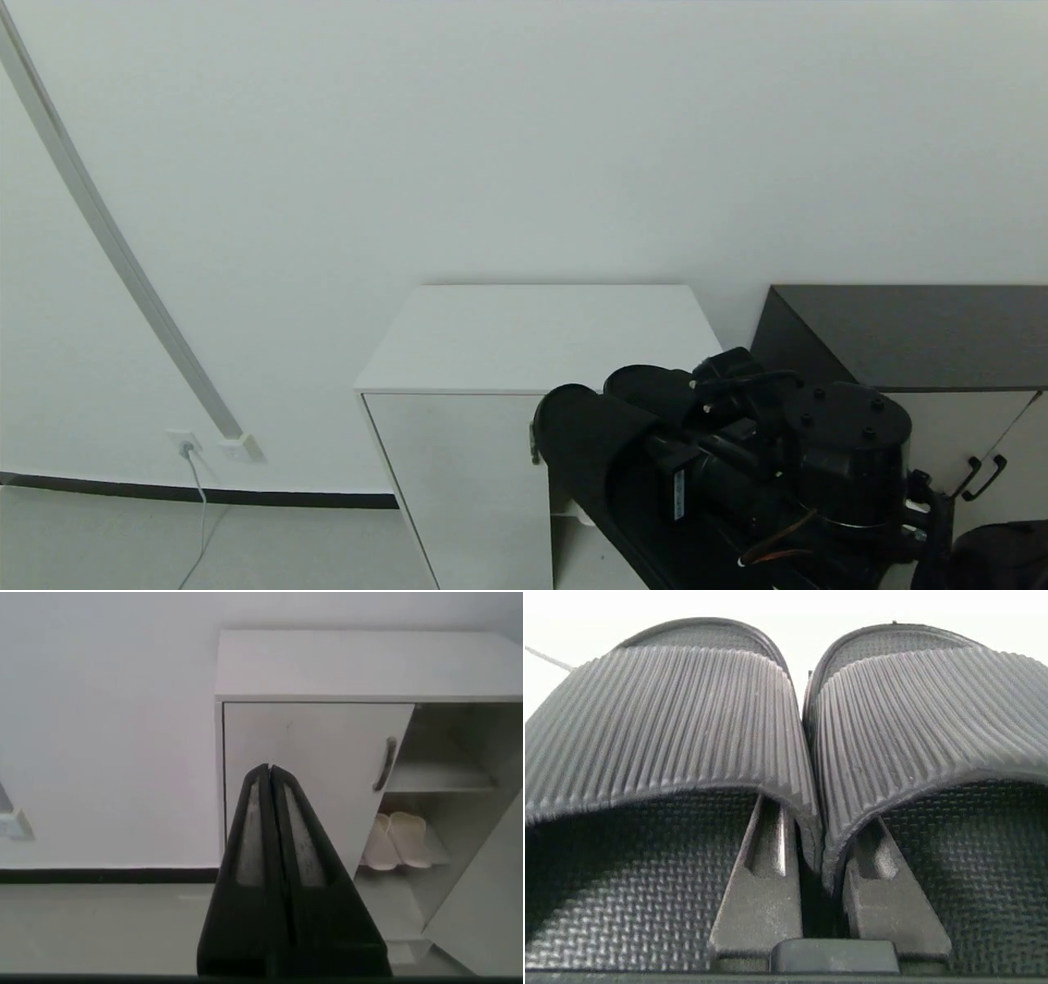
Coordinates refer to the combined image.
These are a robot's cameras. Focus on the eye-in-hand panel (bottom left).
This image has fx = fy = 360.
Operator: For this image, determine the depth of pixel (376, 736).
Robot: 55.9 cm
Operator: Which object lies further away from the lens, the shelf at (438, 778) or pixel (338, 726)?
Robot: the shelf at (438, 778)
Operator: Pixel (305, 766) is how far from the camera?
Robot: 58.0 cm
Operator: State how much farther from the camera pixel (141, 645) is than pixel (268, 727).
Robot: 22.0 cm
